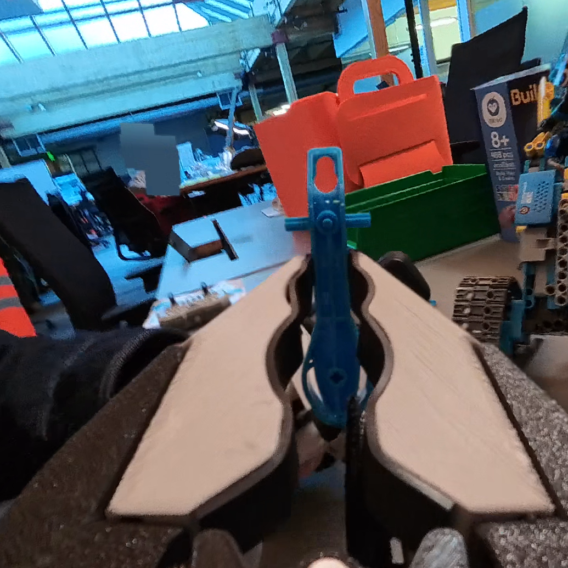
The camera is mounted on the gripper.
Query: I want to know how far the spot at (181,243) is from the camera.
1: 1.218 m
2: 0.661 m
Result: 1
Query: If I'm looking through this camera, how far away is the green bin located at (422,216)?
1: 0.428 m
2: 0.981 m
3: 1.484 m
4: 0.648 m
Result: 4
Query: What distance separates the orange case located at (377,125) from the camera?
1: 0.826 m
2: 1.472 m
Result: 1
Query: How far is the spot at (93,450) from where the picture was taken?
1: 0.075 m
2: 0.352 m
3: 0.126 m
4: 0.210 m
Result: 1
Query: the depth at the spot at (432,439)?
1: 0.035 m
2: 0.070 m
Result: 2
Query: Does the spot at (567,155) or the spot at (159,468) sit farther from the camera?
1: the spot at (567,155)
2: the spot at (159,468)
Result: 1
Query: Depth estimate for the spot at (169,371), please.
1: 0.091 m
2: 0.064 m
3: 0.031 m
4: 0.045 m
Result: 1
